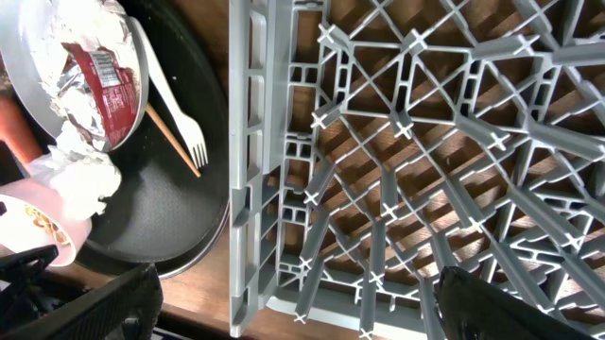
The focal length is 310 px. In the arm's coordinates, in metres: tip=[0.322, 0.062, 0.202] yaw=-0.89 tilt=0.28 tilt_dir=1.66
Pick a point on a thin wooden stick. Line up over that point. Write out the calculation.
Thin wooden stick: at (152, 112)
Where the gripper would land: (351, 153)
Offset right in the image ≈ -0.212 m
Offset up in the image ≈ 0.031 m
Image right, in the arm's axes = (cos(yaw), sin(yaw)) = (cos(-0.89), sin(-0.89)) = (0.629, -0.777)
Image up, in the arm's axes = (-sin(yaw), cos(yaw)) = (0.777, 0.629)
Move = offset right × image right + offset up × image up = -0.212 × (0.629, -0.777) + 0.031 × (0.777, 0.629) = (-0.109, 0.184) m
New position = tip + move = (0.322, 0.062) + (-0.109, 0.184) = (0.213, 0.246) m
Length of the move = √((-0.109)² + 0.184²) = 0.214 m
Lined up before the move (within 0.02 m)? 0.214 ≥ 0.02, so no
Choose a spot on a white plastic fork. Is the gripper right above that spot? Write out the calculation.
White plastic fork: at (187, 127)
Where the gripper would land: (351, 153)
Offset right in the image ≈ -0.170 m
Offset up in the image ≈ 0.017 m
Image right, in the arm's axes = (cos(yaw), sin(yaw)) = (cos(-0.89), sin(-0.89)) = (0.629, -0.777)
Image up, in the arm's axes = (-sin(yaw), cos(yaw)) = (0.777, 0.629)
Move = offset right × image right + offset up × image up = -0.170 × (0.629, -0.777) + 0.017 × (0.777, 0.629) = (-0.094, 0.143) m
New position = tip + move = (0.322, 0.062) + (-0.094, 0.143) = (0.228, 0.205) m
Length of the move = √((-0.094)² + 0.143²) = 0.171 m
Lined up (within 0.02 m)? 0.171 ≥ 0.02, so no
